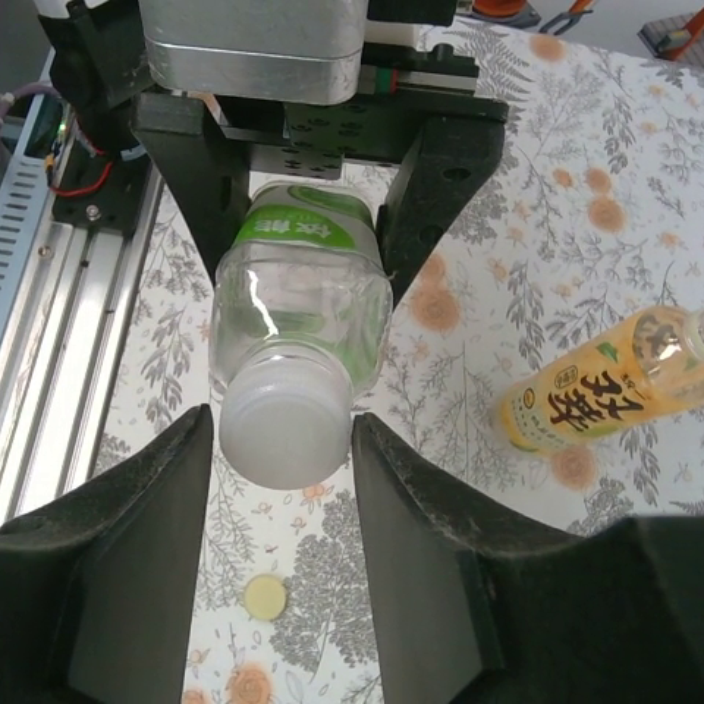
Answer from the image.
how far is the whitish cap at (285, 427) from the metal rail at (37, 323) in real life
Reply in plain English. 14.7 inches or so.
how far is the amber-yellow bottle at (615, 379) from the yellowish cap at (266, 594) in real life
Reply in plain English. 10.7 inches or so.
Ignore everything else; how wide is the yellowish cap at (266, 594)? Reply in plain English. It's about 1.2 inches across.
Which has the larger distance to the camera, the whitish cap at (285, 427) or the metal rail at (37, 323)? Reply in plain English. The metal rail, I'd say.
What's the range from the camera to the amber-yellow bottle at (615, 379)? Reply in plain English. The amber-yellow bottle at (615, 379) sits about 13.2 inches away.
Along the viewing direction, how far away is the yellowish cap at (266, 594)? Reply in plain English. Approximately 16.2 inches.
